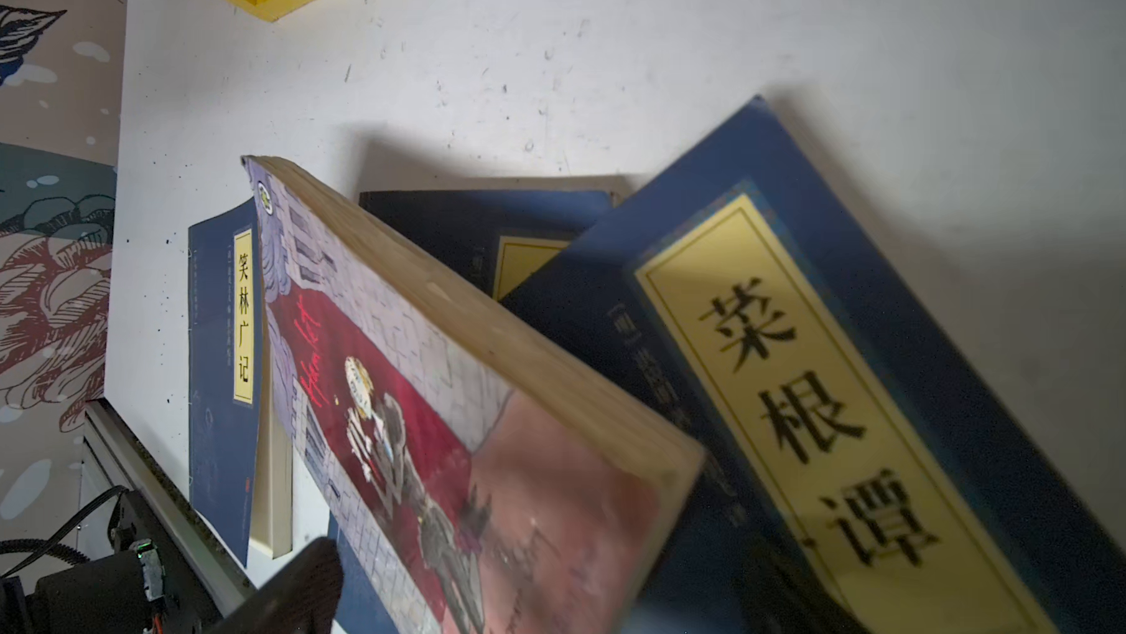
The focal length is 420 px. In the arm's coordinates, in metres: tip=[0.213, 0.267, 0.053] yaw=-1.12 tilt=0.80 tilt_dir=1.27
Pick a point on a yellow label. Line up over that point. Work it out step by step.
Yellow label: at (904, 555)
Where the gripper would land: (534, 557)
Offset right in the picture ≈ 0.065 m
Offset up in the picture ≈ 0.008 m
Picture right, in the arm's axes = (cos(yaw), sin(yaw)) = (cos(-1.12), sin(-1.12)) = (0.436, -0.900)
Picture up, in the arm's axes = (-sin(yaw), cos(yaw)) = (0.900, 0.436)
Move = offset right × picture right + offset up × picture up = 0.065 × (0.436, -0.900) + 0.008 × (0.900, 0.436) = (0.036, -0.055) m
New position = tip + move = (0.213, 0.267) + (0.036, -0.055) = (0.249, 0.212) m
Distance to move = √(0.036² + (-0.055)²) = 0.066 m
Already lined up (within 0.02 m)? 0.066 ≥ 0.02, so no
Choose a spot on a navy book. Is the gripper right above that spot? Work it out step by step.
Navy book: at (224, 239)
Where the gripper would land: (534, 557)
Offset right in the picture ≈ -0.251 m
Offset up in the picture ≈ 0.103 m
Picture right, in the arm's axes = (cos(yaw), sin(yaw)) = (cos(-1.12), sin(-1.12)) = (0.436, -0.900)
Picture up, in the arm's axes = (-sin(yaw), cos(yaw)) = (0.900, 0.436)
Move = offset right × picture right + offset up × picture up = -0.251 × (0.436, -0.900) + 0.103 × (0.900, 0.436) = (-0.017, 0.271) m
New position = tip + move = (0.213, 0.267) + (-0.017, 0.271) = (0.196, 0.538) m
Distance to move = √((-0.017)² + 0.271²) = 0.272 m
Lined up (within 0.02 m)? 0.272 ≥ 0.02, so no
